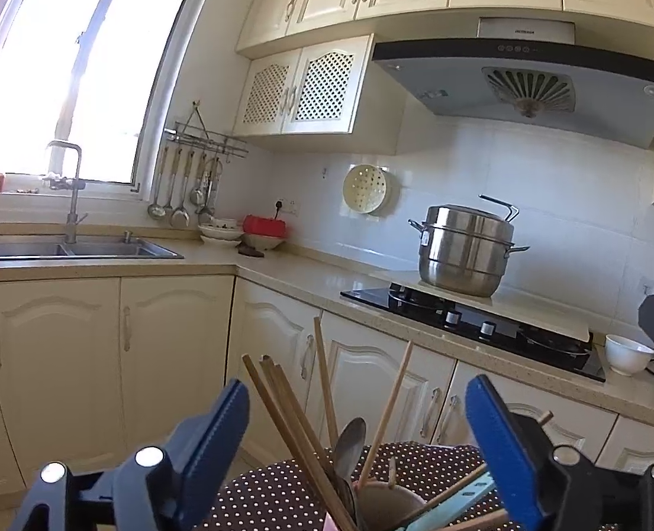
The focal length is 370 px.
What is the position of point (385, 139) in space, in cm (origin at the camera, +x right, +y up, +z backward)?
(23.8, 53.9, -147.3)

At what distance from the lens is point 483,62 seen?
0.855 meters

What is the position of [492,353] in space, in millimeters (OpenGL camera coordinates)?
(373, -198, -751)

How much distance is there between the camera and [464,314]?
3.194 feet

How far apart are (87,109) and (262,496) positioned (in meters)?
1.648

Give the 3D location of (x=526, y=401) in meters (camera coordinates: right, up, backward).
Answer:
(0.437, -0.296, -0.678)

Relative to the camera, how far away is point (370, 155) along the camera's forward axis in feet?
5.346

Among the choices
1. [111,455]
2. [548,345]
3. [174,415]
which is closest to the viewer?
[548,345]

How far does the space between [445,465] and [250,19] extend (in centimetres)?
202.5

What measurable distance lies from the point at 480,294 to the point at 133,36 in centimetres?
184.3

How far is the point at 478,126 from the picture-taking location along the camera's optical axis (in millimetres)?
1310

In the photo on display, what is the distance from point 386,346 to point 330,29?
124.1 centimetres

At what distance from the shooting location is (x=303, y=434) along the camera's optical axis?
194mm

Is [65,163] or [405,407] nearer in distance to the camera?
[405,407]

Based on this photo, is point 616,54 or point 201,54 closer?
point 616,54

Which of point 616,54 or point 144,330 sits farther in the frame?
point 144,330

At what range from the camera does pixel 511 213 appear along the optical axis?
3.485 ft

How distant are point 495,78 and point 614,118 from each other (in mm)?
417

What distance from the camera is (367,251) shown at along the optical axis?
163.8 cm

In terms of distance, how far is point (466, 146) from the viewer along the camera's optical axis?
1.345 m

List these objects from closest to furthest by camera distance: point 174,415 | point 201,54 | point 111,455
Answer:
1. point 111,455
2. point 174,415
3. point 201,54

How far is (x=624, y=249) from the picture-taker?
95.7 cm

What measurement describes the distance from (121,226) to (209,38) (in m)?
1.001
